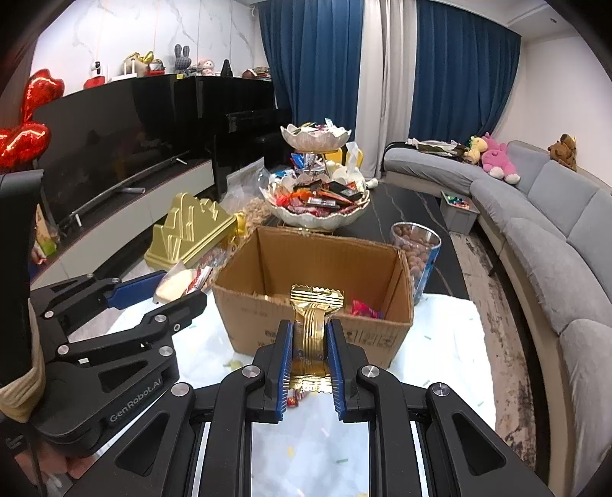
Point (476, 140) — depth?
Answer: around 68 in
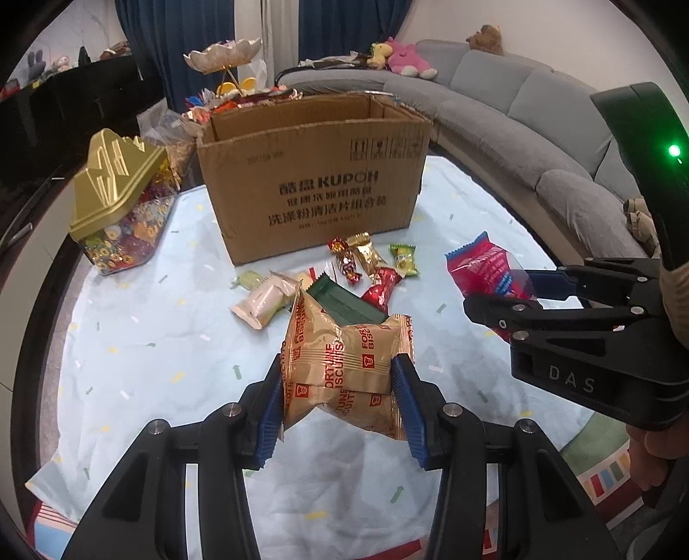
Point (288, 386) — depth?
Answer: around 4 in
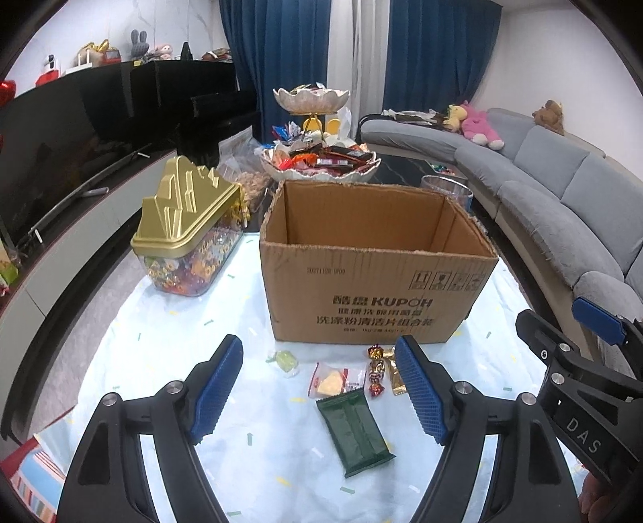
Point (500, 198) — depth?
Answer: around 39 in
